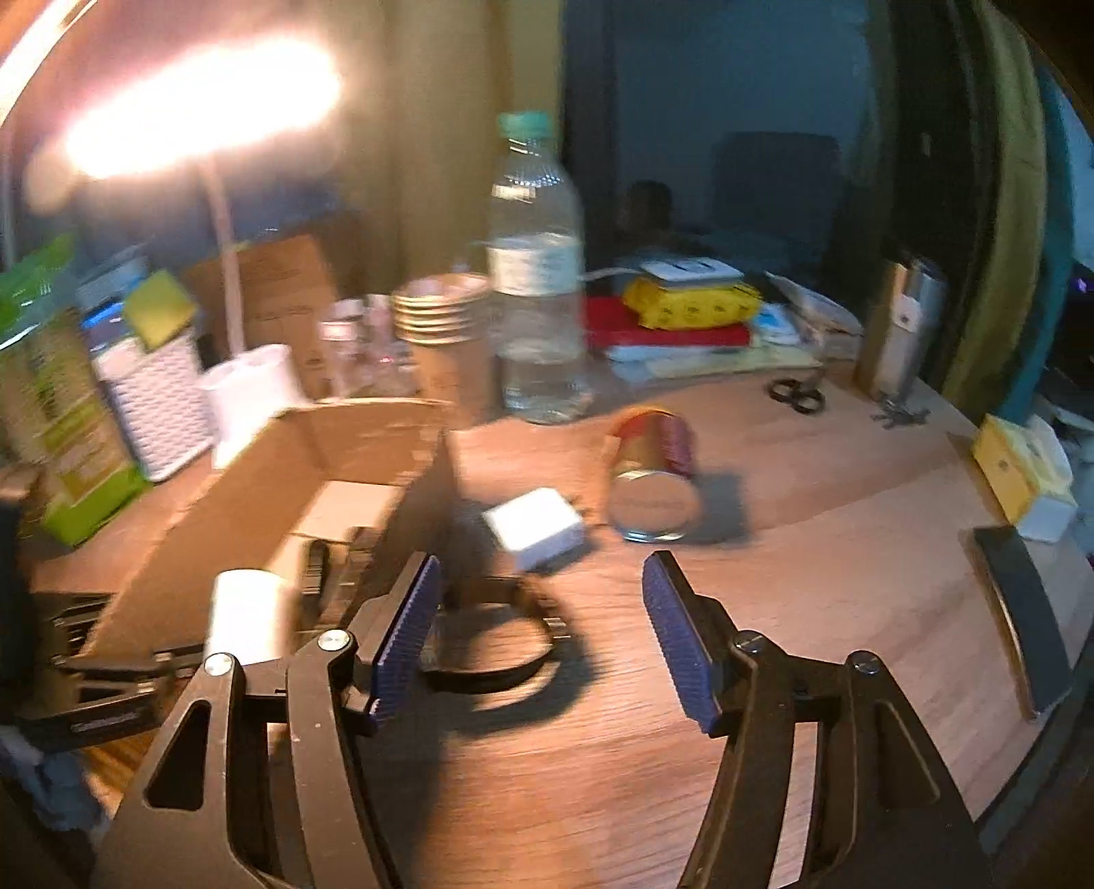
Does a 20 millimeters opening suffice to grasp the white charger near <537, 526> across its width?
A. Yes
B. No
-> B
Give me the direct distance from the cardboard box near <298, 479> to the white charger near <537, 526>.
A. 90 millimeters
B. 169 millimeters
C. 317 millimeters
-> B
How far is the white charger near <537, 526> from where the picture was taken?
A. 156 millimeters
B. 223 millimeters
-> B
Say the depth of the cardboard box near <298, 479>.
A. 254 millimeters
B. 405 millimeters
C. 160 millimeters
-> A
